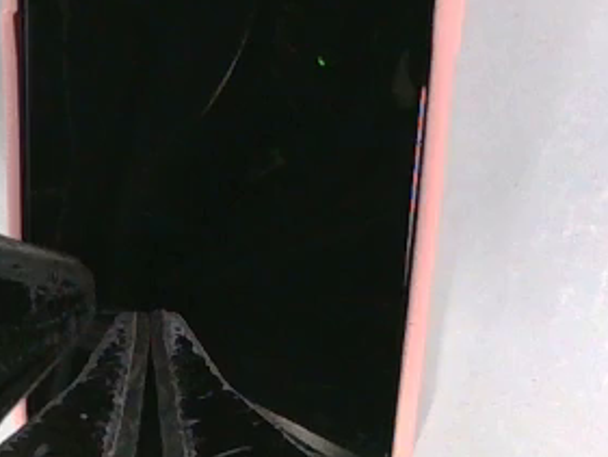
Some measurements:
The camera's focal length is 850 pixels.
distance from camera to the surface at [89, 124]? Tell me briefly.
Depth: 6 in.

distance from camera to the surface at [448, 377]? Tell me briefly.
Depth: 6 in.

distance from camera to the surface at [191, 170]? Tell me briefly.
Depth: 6 in.

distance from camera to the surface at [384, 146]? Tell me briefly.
Depth: 6 in.

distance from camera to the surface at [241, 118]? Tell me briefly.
Depth: 6 in.

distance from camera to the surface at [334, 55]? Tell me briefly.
Depth: 6 in.

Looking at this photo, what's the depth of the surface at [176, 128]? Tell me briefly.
The surface at [176, 128] sits about 6 in away.

